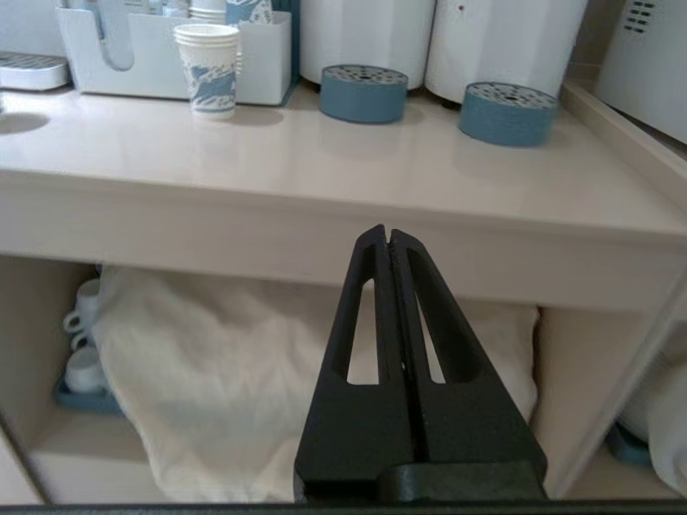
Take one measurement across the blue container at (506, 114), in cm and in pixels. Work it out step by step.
Actual size ~ 11.4 cm
Edges: (462, 104), (551, 125)
Size in pixels = sqrt((551 - 462)**2 + (125 - 104)**2) = 91 px
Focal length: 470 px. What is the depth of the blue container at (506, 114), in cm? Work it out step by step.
Distance from the camera = focal length * actual size / size in pixels = 470 * 11.4 / 91 = 58.9 cm
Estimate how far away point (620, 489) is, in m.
0.745
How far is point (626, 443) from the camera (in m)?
0.784
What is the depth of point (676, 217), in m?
0.447
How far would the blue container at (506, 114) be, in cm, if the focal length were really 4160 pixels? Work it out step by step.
Distance from the camera = focal length * actual size / size in pixels = 4160 * 11.4 / 91 = 521.1 cm
